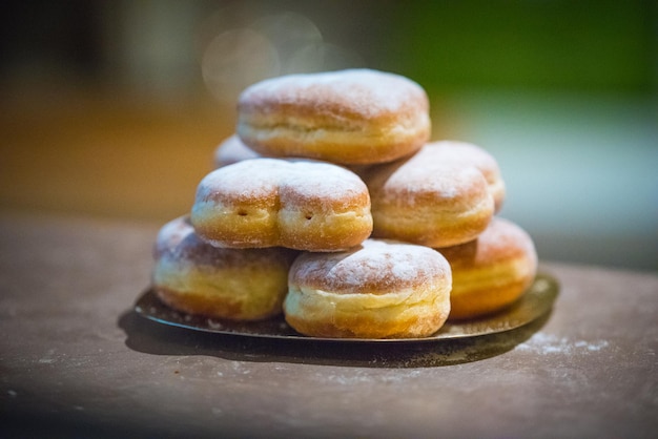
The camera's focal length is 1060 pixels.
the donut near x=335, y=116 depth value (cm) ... 54
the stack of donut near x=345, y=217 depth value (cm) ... 50
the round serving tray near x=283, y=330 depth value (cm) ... 53
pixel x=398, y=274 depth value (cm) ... 50
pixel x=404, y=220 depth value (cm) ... 54
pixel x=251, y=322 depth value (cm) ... 54
